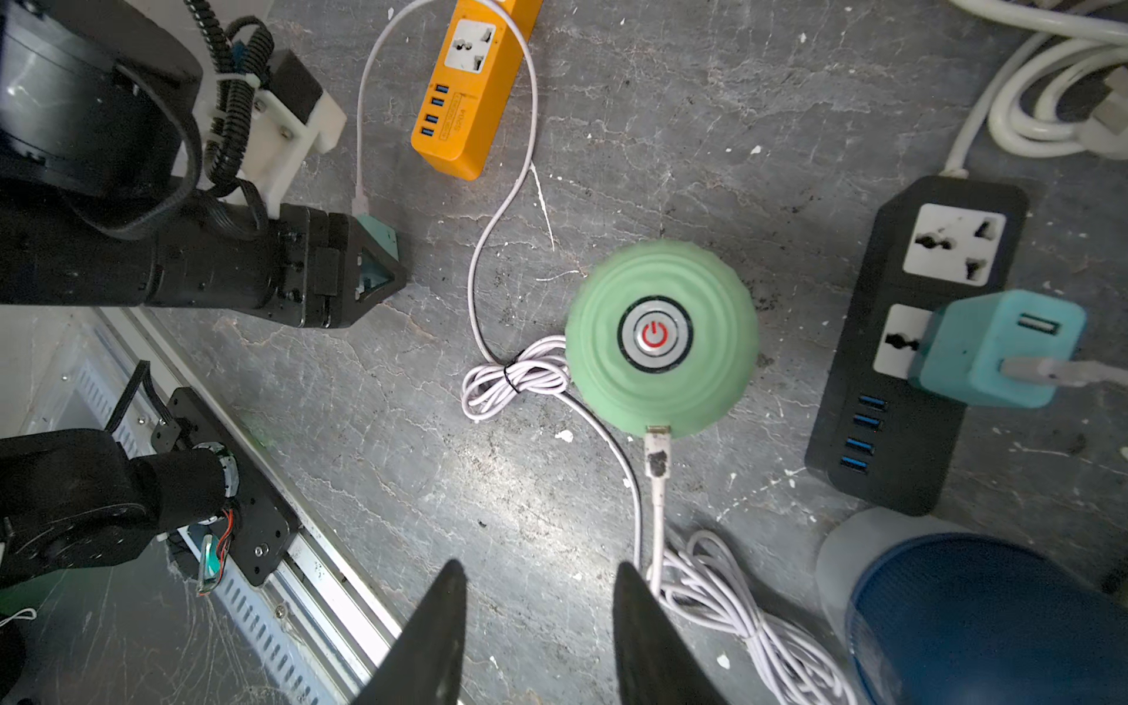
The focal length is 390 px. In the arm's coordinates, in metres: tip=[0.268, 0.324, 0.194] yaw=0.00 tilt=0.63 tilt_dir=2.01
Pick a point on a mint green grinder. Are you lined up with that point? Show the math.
Mint green grinder: at (662, 338)
Spot straight below the gripper: (625, 462)
Gap right in the picture ~ 0.028 m
Gap up in the picture ~ 0.062 m
Picture right, in the arm's axes = (cos(yaw), sin(yaw)) = (cos(0.00), sin(0.00)) = (1.000, 0.000)
Picture up, in the arm's axes = (-sin(yaw), cos(yaw)) = (0.000, 1.000)
Move = gap right * picture right + gap up * picture up = 0.028 * (1.000, 0.000) + 0.062 * (0.000, 1.000) = (0.028, 0.062) m
Target = tip + move = (0.268, 0.324) + (0.028, 0.062) = (0.296, 0.386) m
Distance to move = sqrt(0.028**2 + 0.062**2) = 0.068 m
Lined up (within 0.02 m)? 0.068 >= 0.02, so no
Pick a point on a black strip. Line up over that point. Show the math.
Black strip: at (922, 341)
Spot straight below the gripper: (625, 462)
Gap right in the picture ~ 0.150 m
Gap up in the picture ~ 0.067 m
Picture right, in the arm's axes = (cos(yaw), sin(yaw)) = (cos(0.00), sin(0.00)) = (1.000, 0.000)
Picture up, in the arm's axes = (-sin(yaw), cos(yaw)) = (0.000, 1.000)
Move = gap right * picture right + gap up * picture up = 0.150 * (1.000, 0.000) + 0.067 * (0.000, 1.000) = (0.150, 0.067) m
Target = tip + move = (0.268, 0.324) + (0.150, 0.067) = (0.418, 0.391) m
Distance to move = sqrt(0.150**2 + 0.067**2) = 0.164 m
Already lined up (within 0.02 m)? 0.164 >= 0.02, so no
